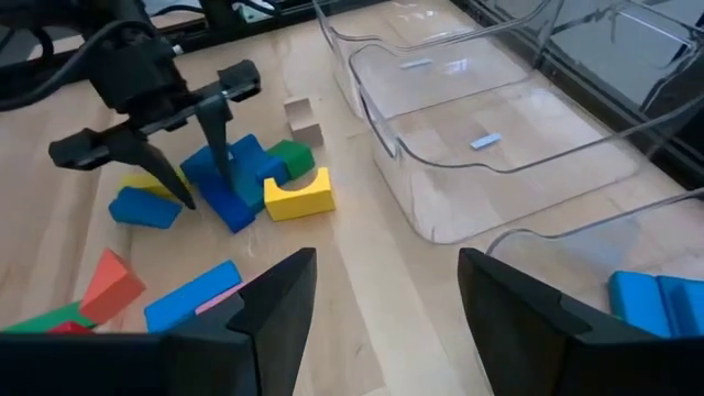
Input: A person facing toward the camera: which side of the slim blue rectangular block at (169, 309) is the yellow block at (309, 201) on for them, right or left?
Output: Left.
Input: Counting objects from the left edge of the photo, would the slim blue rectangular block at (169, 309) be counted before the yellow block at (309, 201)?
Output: Yes.
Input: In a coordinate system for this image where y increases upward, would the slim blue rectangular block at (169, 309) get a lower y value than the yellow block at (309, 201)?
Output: Yes.
